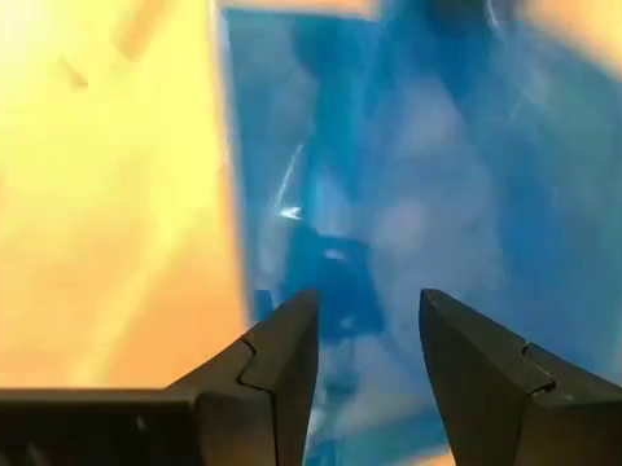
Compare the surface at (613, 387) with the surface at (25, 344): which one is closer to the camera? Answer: The surface at (613, 387) is nearer.
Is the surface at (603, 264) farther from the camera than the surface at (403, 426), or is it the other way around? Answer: The surface at (603, 264) is further.
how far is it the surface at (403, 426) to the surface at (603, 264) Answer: It comes to 0.137 meters.
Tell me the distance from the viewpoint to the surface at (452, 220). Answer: It's 0.181 meters away.
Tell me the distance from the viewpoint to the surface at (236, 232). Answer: Approximately 0.151 meters.
